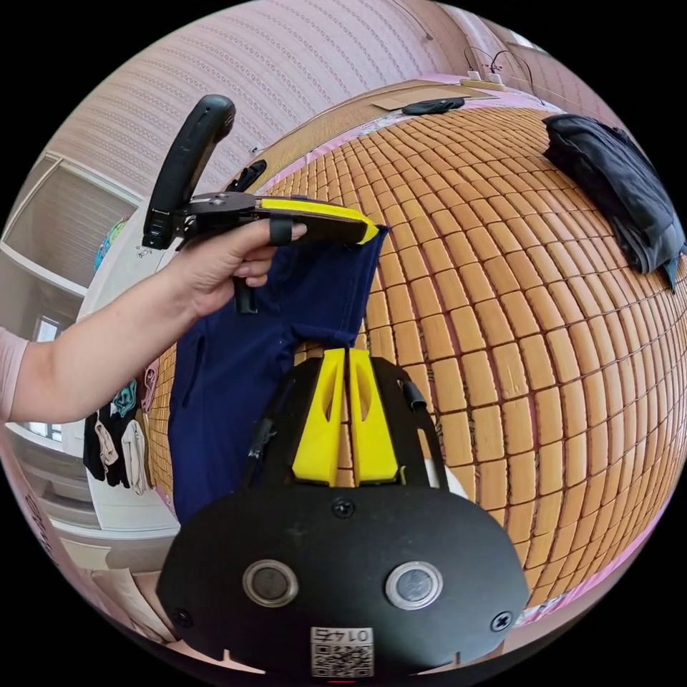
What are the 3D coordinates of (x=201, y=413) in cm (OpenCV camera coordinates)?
(-27.5, 12.1, 31.8)

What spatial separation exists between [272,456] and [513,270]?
0.23 metres

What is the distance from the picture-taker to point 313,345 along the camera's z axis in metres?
0.23

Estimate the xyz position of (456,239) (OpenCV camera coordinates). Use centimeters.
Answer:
(11.8, -11.7, 17.2)

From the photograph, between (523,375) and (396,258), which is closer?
(523,375)

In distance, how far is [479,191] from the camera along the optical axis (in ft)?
0.55

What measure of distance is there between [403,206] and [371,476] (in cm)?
28.7

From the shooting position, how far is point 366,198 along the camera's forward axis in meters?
0.25

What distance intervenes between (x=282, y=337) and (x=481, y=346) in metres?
0.22

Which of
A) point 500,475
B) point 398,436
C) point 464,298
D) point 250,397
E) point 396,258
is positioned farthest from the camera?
point 250,397

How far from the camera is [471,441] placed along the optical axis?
4.92 inches

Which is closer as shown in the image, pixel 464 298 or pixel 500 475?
pixel 500 475

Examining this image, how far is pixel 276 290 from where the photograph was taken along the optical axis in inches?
10.76

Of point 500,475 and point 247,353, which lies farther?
point 247,353

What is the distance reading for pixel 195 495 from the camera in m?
0.28

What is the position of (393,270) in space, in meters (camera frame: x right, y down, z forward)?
(0.053, -0.085, 0.200)

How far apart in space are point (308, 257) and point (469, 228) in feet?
0.67

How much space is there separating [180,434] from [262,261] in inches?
17.54

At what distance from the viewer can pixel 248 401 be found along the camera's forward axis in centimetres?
25.6

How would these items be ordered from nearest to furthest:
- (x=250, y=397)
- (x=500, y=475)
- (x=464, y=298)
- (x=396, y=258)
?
1. (x=500, y=475)
2. (x=464, y=298)
3. (x=396, y=258)
4. (x=250, y=397)

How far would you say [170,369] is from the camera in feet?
1.61

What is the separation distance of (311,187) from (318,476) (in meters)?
0.49

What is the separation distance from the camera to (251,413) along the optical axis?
24.8 cm
